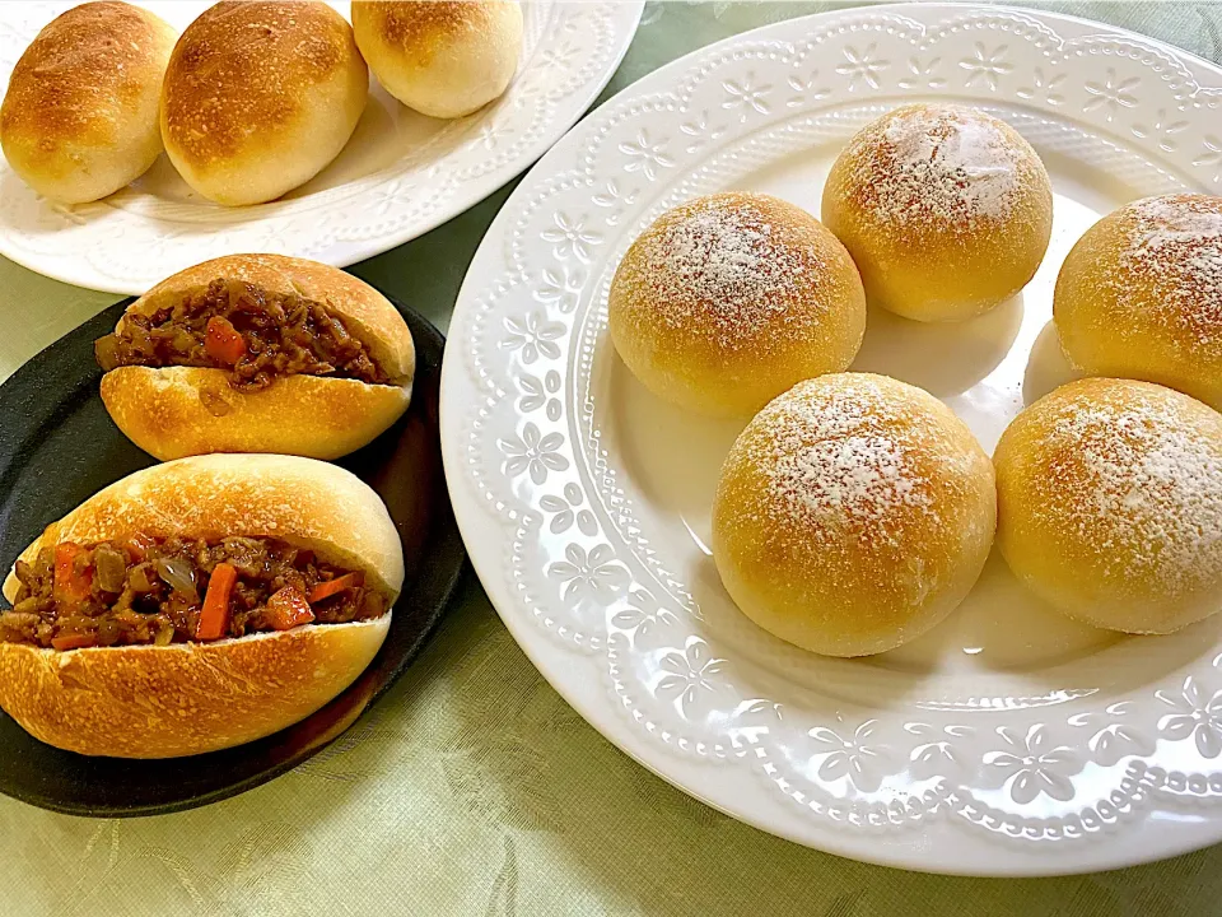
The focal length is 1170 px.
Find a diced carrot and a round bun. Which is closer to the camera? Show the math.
Diced carrot: pixel (217, 603), depth ≈ 31.0 cm
Round bun: pixel (283, 403), depth ≈ 35.0 cm
Compare the depths: 31.0 < 35.0
Closer to the camera: diced carrot
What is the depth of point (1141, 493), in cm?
28.5
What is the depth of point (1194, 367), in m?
0.308
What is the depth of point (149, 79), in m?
0.433
